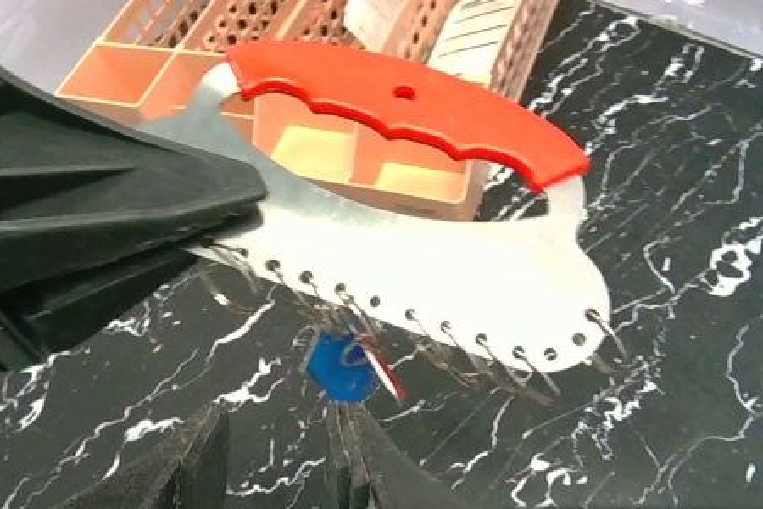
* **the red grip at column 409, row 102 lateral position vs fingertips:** 0.039 m right
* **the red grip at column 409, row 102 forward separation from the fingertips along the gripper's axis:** 0.101 m
